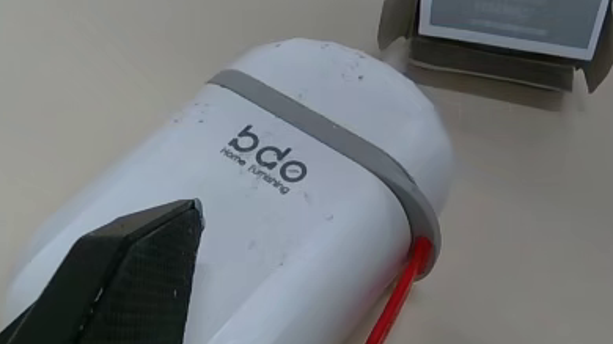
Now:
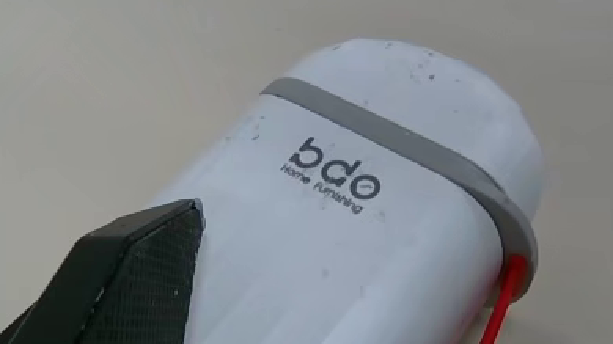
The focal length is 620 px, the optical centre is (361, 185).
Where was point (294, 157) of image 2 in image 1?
[233, 142]
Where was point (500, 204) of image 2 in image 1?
[409, 193]
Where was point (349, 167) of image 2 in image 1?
[281, 153]
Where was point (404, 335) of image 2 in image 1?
[317, 299]
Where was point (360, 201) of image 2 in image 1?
[288, 183]
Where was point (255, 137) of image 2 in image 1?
[199, 122]
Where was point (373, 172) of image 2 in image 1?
[301, 158]
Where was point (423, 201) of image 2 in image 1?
[343, 187]
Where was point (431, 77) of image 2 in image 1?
[360, 77]
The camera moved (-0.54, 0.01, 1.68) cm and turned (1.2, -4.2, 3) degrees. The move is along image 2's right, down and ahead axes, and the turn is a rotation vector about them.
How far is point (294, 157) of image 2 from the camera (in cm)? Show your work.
In image 1: (233, 142)
Lens distortion: small
With the camera's turn undone = (233, 142) rotated by (-1.2, 4.2, -3) degrees = (278, 161)
Disparity in x = 278 - 294 = -16 px
Pixels from centre = 278 - 361 = -83 px
Depth = (focal length * move right - pixels from centre * move ahead) / disparity = (620 * (-0.54) - (-83) * 1.68) / (-16) = (-334.8 - (-139.44)) / (-16) = -195.36 / (-16) = 12.2 cm
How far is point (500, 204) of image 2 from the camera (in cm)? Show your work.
In image 1: (409, 193)
Lens distortion: small
With the camera's turn undone = (409, 193) rotated by (-1.2, 4.2, -3) degrees = (456, 202)
Disparity in x = 456 - 500 = -44 px
Pixels from centre = 456 - 361 = 95 px
Depth = (focal length * move right - pixels from centre * move ahead) / disparity = (620 * (-0.54) - 95 * 1.68) / (-44) = (-334.8 - 159.6) / (-44) = -494.4 / (-44) = 11.2 cm
